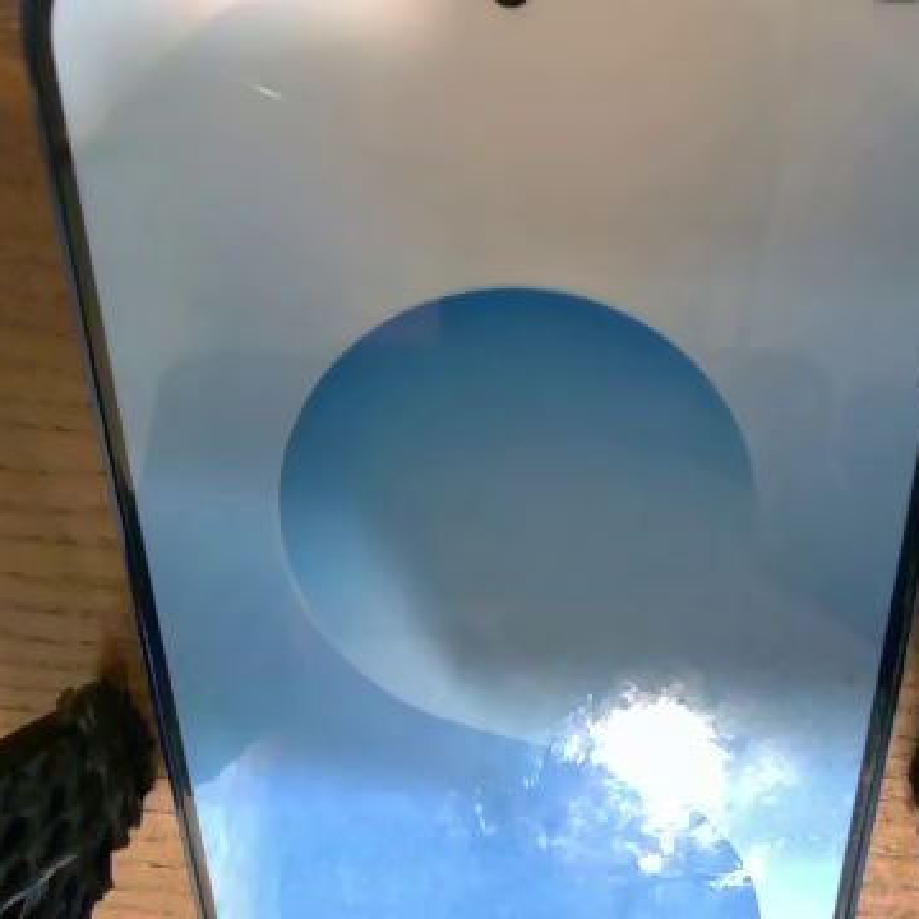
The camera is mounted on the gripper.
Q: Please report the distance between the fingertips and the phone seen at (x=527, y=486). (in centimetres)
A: 3.8 centimetres.
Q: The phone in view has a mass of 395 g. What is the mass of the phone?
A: The phone has a mass of 395 g.
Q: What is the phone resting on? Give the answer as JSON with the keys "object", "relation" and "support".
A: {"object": "phone", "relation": "on", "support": "wooden surface"}
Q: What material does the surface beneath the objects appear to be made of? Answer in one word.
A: Wood
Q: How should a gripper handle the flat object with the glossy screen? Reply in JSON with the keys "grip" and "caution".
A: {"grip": "hold it by its side edges", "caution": "use gentle force and avoid pressing on or scratching the glass"}
